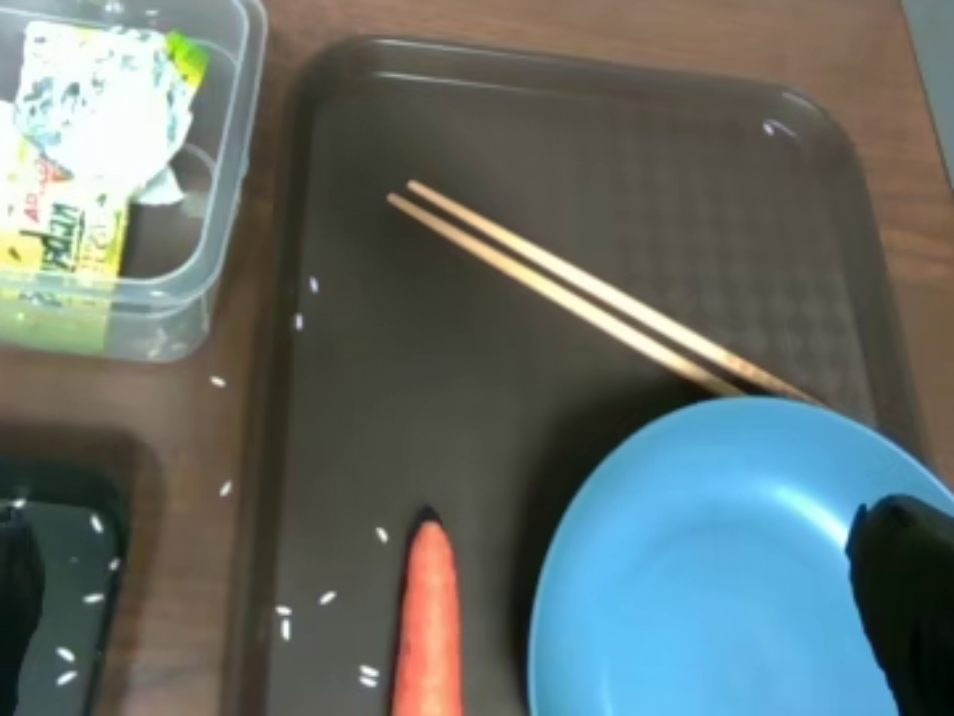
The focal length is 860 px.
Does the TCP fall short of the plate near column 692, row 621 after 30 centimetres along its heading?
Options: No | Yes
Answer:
No
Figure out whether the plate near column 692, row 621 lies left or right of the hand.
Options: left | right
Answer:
right
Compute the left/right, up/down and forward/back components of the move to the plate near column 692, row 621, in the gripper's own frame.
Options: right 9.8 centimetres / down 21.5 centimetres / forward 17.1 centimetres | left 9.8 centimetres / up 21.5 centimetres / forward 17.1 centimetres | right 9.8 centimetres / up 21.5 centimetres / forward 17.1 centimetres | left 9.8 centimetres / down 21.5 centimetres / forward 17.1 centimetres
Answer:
right 9.8 centimetres / down 21.5 centimetres / forward 17.1 centimetres
